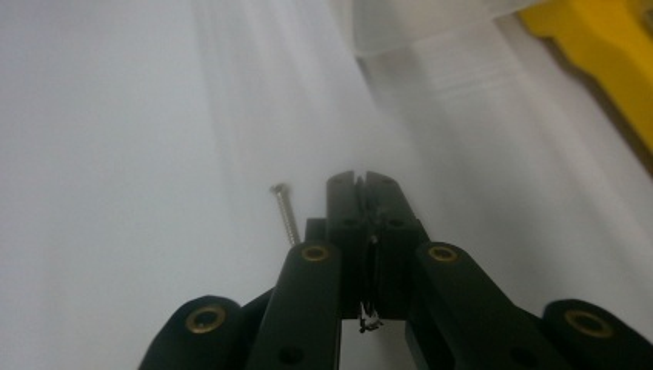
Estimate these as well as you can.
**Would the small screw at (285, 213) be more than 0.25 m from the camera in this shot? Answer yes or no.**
No

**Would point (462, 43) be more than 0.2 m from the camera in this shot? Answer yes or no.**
No

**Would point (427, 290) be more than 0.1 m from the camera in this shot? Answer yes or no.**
No

